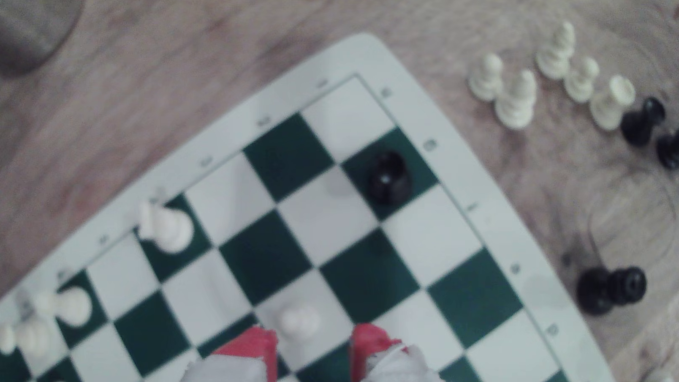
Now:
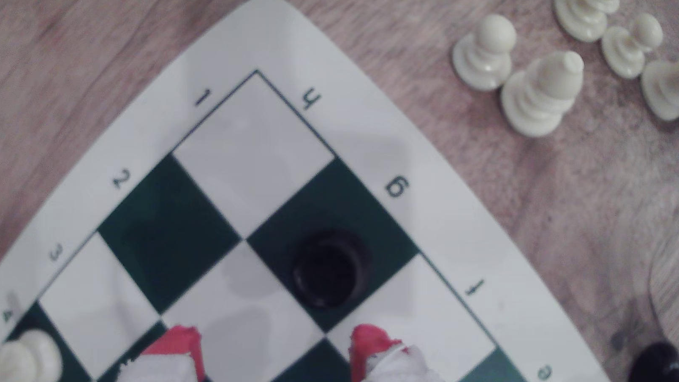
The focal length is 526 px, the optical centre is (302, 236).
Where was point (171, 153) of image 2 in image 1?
[299, 113]
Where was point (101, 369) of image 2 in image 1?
[224, 239]
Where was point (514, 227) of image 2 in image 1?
[498, 176]
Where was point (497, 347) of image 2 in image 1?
[483, 246]
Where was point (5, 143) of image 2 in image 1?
[174, 91]
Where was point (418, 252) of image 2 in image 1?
[438, 182]
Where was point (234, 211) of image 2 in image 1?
[333, 146]
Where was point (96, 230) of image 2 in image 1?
[241, 151]
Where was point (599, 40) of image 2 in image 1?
[562, 79]
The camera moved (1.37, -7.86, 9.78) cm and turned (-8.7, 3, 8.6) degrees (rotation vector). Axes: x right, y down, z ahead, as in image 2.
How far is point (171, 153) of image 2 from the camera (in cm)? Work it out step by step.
Match in image 1: (299, 113)
Lens distortion: small
Corrected for the turn = (299, 113) rotated by (8.7, -3, -8.6) degrees = (245, 29)
Disparity in y = 29 − 153 = -124 px
Pixels from centre = 29 − 236 = -207 px
Depth = (focal length × move down − pixels from centre × move ahead) / disparity = (526 × (-7.86) − (-207) × 9.78) / (-124) = (-4134.36 − (-2024.46)) / (-124) = -2109.9 / (-124) = 17.0 cm
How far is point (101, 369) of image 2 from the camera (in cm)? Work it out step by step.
Match in image 1: (224, 239)
Lens distortion: too large to triangulate
Depth ≈ 16.6 cm
